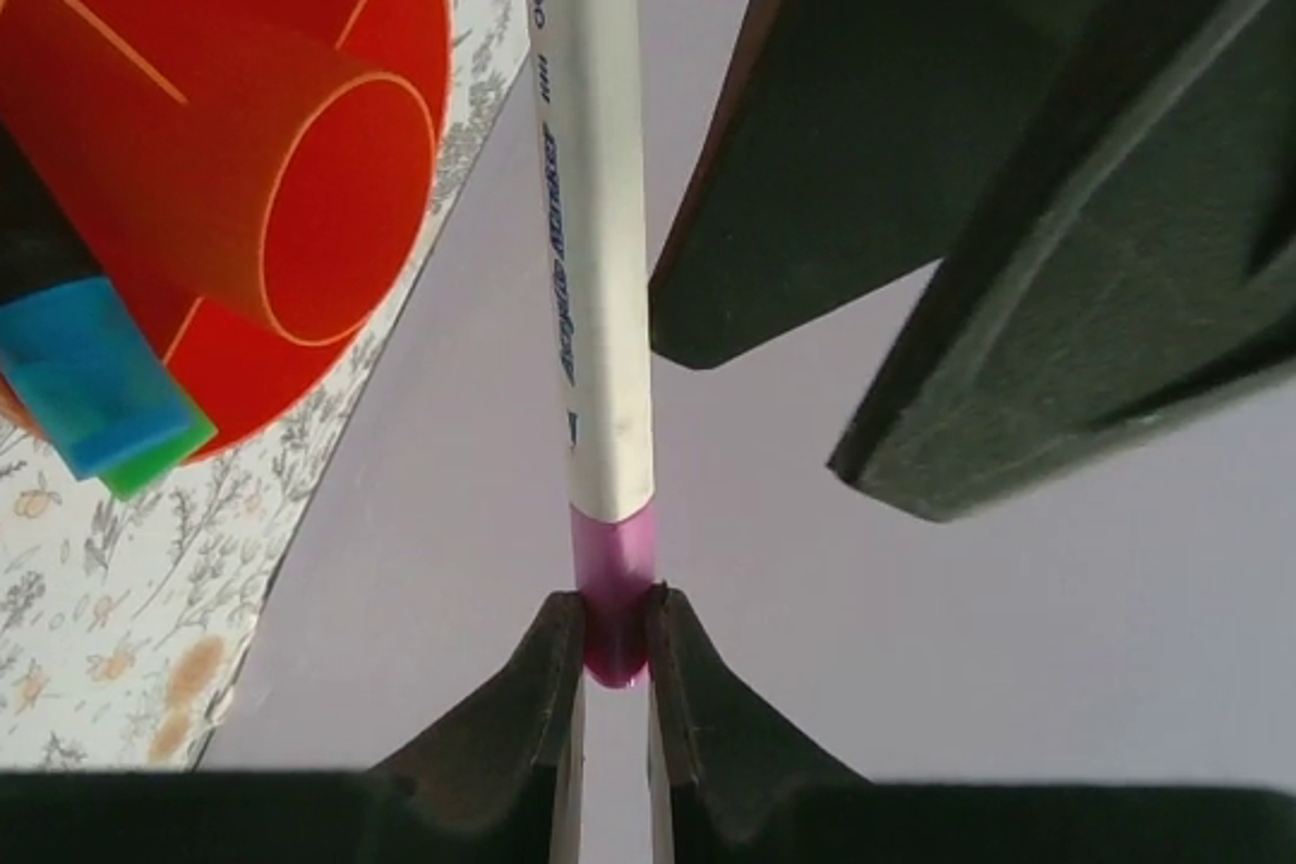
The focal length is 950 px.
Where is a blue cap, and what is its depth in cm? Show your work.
Position in the image: (75, 358)
Edge pixels: (33, 293), (140, 455)
Size in pixels = √((140 − 33)² + (455 − 293)²) = 194 px
Physical size ≈ 3.4 cm
Depth = focal length × physical size / size in pixels = 950 × 3.4 / 194 = 16.6 cm
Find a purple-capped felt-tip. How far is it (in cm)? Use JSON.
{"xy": [613, 553], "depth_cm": 13.5}
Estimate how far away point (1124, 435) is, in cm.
8.2
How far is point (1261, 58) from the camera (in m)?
0.067
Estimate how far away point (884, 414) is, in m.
0.076
